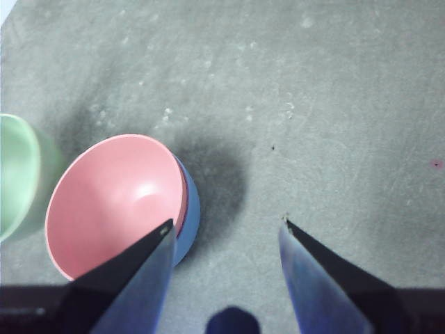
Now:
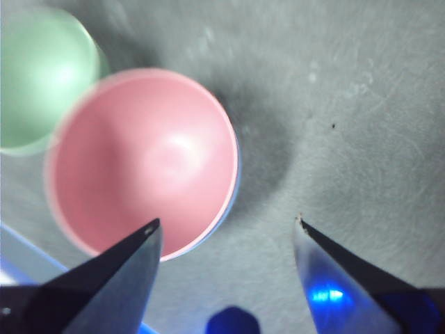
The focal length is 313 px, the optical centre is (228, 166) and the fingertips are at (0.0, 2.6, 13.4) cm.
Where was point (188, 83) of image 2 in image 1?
[143, 139]
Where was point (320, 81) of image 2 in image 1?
[255, 119]
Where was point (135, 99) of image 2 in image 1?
[107, 161]
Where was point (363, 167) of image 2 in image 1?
[303, 172]
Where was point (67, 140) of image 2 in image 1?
[56, 205]
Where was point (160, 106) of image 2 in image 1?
[129, 164]
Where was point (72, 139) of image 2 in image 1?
[61, 203]
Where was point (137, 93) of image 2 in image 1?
[108, 155]
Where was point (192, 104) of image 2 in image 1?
[149, 155]
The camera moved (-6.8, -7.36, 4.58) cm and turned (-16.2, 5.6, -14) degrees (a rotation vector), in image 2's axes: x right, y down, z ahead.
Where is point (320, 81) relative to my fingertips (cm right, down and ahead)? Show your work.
Same point in image 1: (255, 119)
Lens distortion: small
Corrected for the turn = (255, 119) rotated by (16.2, -5.6, 14) degrees = (248, 28)
Parallax in x = 248 − 320 = -72 px
Pixels from centre = 248 − 228 = 20 px
Depth = (focal length × move right − pixels from centre × move ahead) / parallax = (313 × (-6.8) − 20 × 4.58) / (-72) = (-2128.4 − 91.6) / (-72) = -2220 / (-72) = 30.8 cm
Right of the camera = (x − centre x) × depth / focal length = (320 − 228) × 30.8 / 313 = 9.1 cm
Down from the camera = (y − centre y) × depth / focal length = (81 − 166) × 30.8 / 313 = -8.4 cm
Offset = (right, down, depth) − fingertips = (9.1, -8.4, 30.8) − (0.0, 2.6, 13.4) = (9.1, -11.0, 17.4) cm
Between the fingers? no
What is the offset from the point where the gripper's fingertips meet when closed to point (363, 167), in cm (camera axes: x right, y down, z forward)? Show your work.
Same point in image 1: (303, 172)
Lens distortion: small
Corrected for the turn = (303, 172) rotated by (16.2, -5.6, 14) degrees = (280, 98)
Parallax in x = 280 − 363 = -83 px
Pixels from centre = 280 − 228 = 52 px
Depth = (focal length × move right − pixels from centre × move ahead) / parallax = (313 × (-6.8) − 52 × 4.58) / (-83) = (-2128.4 − 238.16) / (-83) = -2366.56 / (-83) = 28.5 cm
Right of the camera = (x − centre x) × depth / focal length = (363 − 228) × 28.5 / 313 = 12.3 cm
Down from the camera = (y − centre y) × depth / focal length = (167 − 166) × 28.5 / 313 = 0.1 cm
Offset = (right, down, depth) − fingertips = (12.3, 0.1, 28.5) − (0.0, 2.6, 13.4) = (12.3, -2.5, 15.1) cm
Between the fingers? no
